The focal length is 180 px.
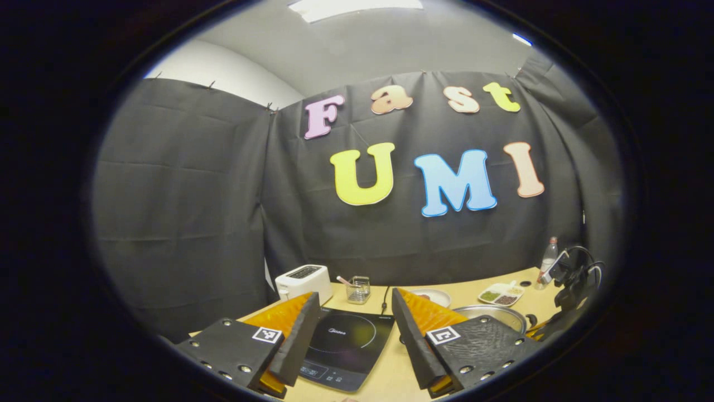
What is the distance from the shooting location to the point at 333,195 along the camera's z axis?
92.4 cm

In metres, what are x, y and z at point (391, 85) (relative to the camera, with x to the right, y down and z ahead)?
(0.214, -0.860, 0.867)

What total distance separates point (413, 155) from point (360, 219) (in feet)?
1.451

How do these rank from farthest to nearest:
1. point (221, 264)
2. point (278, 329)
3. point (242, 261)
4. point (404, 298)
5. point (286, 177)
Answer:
point (286, 177) > point (242, 261) > point (221, 264) > point (404, 298) > point (278, 329)

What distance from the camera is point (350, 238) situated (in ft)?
2.919

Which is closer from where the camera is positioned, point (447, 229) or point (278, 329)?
point (278, 329)

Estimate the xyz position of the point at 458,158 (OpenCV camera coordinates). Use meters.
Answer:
(0.483, -0.259, 0.735)

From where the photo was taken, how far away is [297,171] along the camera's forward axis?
1.023 m

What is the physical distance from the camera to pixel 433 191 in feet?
2.514

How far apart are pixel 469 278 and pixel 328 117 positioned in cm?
132.1

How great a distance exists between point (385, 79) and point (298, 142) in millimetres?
764

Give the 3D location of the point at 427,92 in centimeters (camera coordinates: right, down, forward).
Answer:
(40.2, -74.4, 77.3)

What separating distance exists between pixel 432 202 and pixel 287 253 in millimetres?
879

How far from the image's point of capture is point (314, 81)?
188.7 centimetres

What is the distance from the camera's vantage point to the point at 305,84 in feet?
6.345

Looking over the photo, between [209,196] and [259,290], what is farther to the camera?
[259,290]

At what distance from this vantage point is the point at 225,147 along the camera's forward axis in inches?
34.39

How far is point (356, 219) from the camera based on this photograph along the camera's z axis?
88.2 cm

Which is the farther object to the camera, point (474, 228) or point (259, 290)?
point (259, 290)

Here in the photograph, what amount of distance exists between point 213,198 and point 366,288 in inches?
38.38

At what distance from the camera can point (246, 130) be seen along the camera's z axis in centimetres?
103.4

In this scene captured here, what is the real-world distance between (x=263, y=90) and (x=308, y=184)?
1714mm

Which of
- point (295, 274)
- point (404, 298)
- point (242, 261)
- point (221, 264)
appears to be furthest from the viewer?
point (242, 261)
